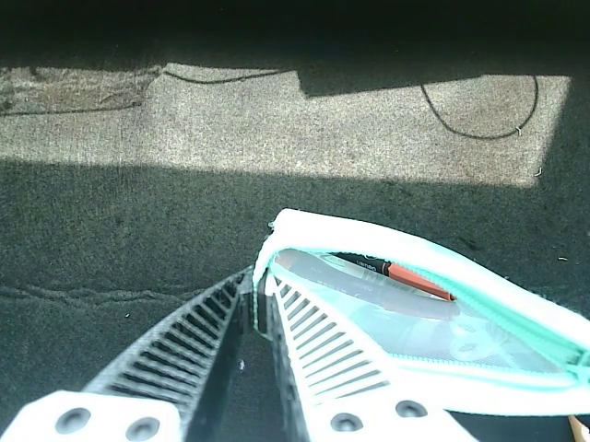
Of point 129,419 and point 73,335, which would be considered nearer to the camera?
point 129,419

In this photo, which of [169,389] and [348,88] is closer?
[169,389]

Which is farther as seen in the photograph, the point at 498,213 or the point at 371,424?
the point at 498,213

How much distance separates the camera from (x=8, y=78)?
29.4cm

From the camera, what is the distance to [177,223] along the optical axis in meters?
0.286

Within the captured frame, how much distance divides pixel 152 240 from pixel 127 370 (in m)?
0.210

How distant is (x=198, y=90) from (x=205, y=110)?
0.050 feet

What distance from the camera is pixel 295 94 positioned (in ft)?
0.940

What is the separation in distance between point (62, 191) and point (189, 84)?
11.6 cm

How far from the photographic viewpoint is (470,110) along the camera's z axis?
28.1 centimetres

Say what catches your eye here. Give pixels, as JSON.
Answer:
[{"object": "red-and-black pen", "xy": [395, 272]}]

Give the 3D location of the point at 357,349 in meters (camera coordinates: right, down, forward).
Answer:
(0.014, 0.030, 0.098)

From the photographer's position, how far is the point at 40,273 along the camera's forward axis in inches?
11.32

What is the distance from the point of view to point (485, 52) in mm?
280

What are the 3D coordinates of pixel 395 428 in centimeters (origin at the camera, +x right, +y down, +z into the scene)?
(1.7, 3.6, 7.3)

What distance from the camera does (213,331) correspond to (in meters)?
0.106

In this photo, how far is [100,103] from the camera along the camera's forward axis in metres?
0.292

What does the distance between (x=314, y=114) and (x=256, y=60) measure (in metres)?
0.055
